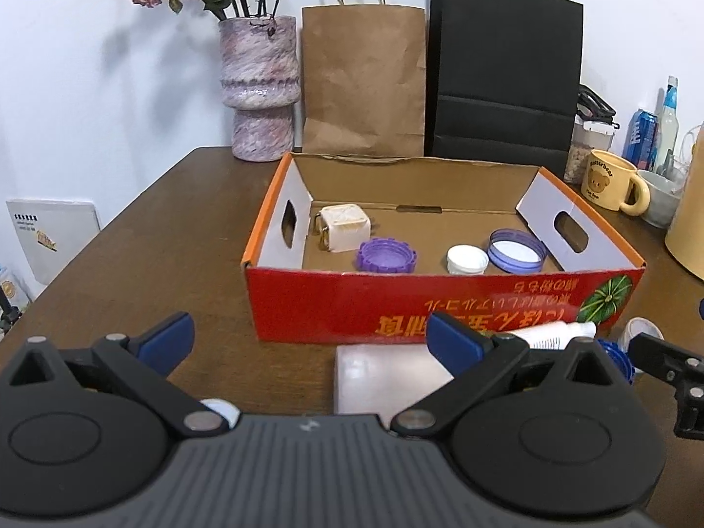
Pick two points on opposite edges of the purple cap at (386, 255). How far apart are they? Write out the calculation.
True size ≈ 5.5 cm
Endpoints: (357, 254), (417, 257)
Apparent size = √((417 - 357)² + (257 - 254)²) = 60 px
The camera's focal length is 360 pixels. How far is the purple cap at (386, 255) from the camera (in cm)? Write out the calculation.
Distance = focal length · true size / apparent size = 360 · 5.5 / 60 = 33.0 cm
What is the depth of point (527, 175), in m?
0.410
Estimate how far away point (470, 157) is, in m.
0.543
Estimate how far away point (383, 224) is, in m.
0.416
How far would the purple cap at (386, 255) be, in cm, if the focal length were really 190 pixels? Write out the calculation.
Distance = focal length · true size / apparent size = 190 · 5.5 / 60 = 17.4 cm
